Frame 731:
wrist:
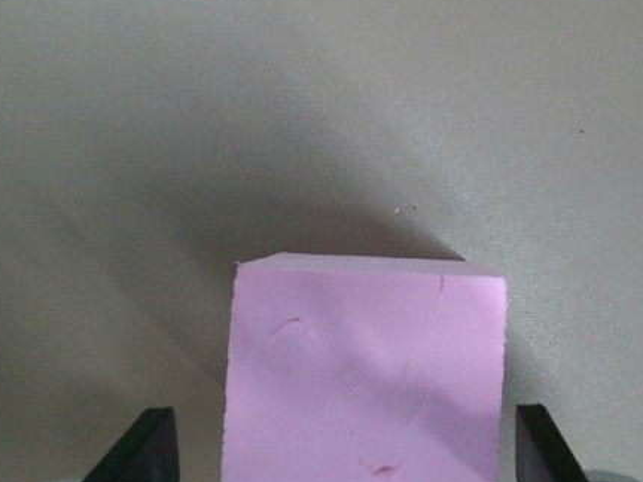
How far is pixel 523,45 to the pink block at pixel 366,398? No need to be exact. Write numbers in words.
thirteen centimetres

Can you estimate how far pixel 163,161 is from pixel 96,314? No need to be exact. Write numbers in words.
five centimetres

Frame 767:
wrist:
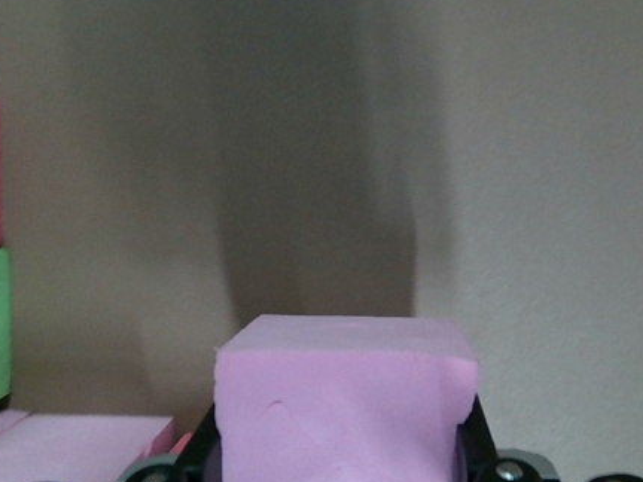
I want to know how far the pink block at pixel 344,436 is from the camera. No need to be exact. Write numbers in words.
fourteen centimetres

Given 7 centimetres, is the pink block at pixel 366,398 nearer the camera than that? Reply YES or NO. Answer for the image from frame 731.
NO

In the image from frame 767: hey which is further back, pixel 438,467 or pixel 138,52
pixel 138,52

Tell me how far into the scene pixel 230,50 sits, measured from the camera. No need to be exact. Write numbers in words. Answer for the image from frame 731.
nineteen centimetres

